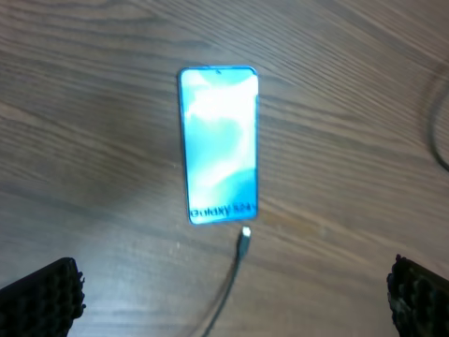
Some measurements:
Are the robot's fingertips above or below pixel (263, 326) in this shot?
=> above
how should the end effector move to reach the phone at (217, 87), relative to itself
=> 0.009 metres left, 0.015 metres up and 0.223 metres forward
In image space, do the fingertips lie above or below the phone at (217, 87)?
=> below
